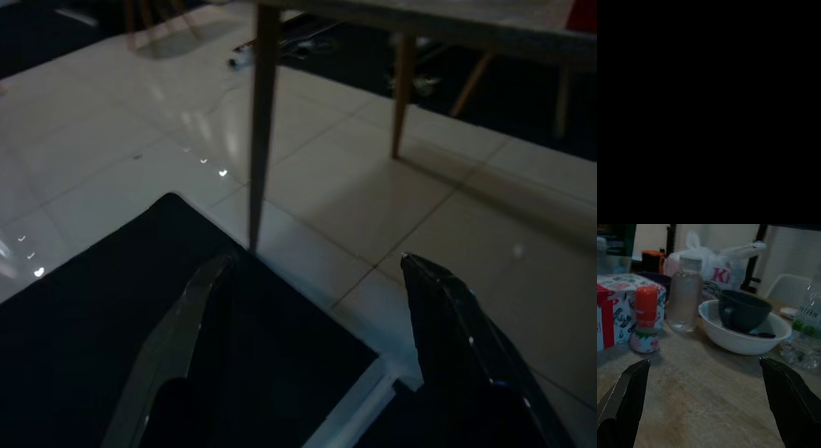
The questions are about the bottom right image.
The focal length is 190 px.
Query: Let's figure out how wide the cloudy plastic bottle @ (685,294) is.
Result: 6.5 centimeters, roughly.
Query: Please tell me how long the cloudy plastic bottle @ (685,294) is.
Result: Roughly 14.9 centimeters.
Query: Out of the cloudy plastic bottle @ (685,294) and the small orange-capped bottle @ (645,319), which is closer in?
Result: Pretty sure it's the small orange-capped bottle.
